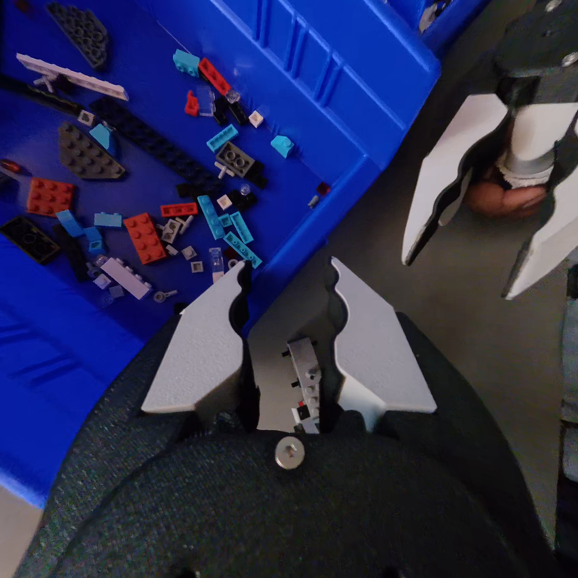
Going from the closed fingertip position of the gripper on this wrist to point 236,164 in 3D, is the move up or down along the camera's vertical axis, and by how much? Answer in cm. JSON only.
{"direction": "up", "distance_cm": 7.5}

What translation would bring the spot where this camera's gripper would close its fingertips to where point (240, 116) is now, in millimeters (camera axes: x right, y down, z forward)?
(-36, -113, 30)

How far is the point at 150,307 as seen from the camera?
0.172 meters

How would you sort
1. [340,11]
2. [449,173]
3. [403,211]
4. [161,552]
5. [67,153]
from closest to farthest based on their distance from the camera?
[161,552], [340,11], [449,173], [67,153], [403,211]

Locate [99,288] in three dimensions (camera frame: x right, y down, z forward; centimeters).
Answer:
(-13.1, 0.0, 16.7)

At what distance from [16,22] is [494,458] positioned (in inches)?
13.00

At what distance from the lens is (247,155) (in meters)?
0.178

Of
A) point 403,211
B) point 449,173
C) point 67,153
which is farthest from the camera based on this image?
point 403,211

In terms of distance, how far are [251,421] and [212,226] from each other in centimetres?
14.5

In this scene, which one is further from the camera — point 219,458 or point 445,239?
point 445,239

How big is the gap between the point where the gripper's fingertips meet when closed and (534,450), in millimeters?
287

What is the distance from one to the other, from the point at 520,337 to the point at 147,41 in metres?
0.390

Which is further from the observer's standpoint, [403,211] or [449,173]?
[403,211]

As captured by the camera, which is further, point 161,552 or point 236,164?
point 236,164

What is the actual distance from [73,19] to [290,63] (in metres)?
0.157

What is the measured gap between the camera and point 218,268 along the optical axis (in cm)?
17.7

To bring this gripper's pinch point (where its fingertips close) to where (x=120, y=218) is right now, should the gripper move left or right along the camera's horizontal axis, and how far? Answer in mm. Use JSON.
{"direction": "left", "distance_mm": 113}

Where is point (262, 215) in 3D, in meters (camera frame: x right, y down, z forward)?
(-0.021, -0.056, 0.187)

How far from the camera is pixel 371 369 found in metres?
0.072

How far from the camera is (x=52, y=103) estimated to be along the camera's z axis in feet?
0.531

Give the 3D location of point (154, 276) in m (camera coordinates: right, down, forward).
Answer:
(-0.096, -0.009, 0.173)

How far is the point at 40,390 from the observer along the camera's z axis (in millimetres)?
95

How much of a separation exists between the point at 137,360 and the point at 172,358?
0.035 feet

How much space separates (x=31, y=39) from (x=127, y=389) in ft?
0.828

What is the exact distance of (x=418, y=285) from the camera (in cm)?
21.0

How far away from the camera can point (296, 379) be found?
0.624 ft

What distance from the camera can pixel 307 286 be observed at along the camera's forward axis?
194 millimetres
